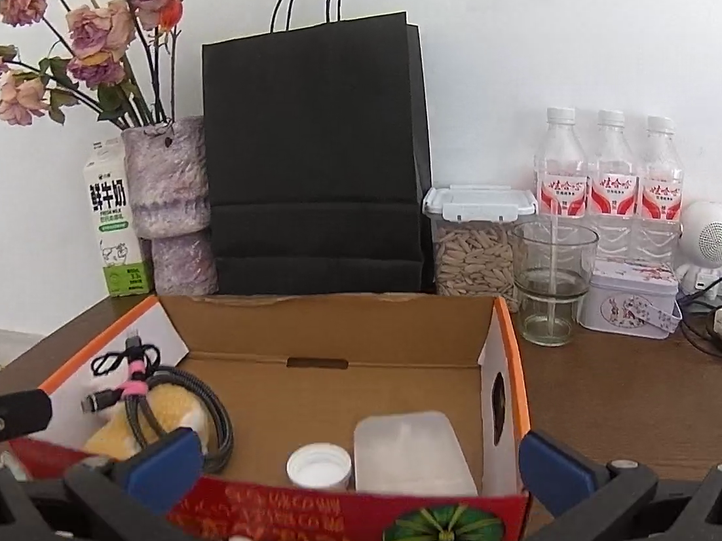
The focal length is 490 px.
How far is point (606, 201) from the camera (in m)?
0.497
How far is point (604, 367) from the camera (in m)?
0.416
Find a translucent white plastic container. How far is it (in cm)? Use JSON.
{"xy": [402, 454], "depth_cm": 27.4}
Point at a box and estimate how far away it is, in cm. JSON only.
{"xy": [628, 297], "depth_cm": 45.2}
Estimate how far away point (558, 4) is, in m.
0.458
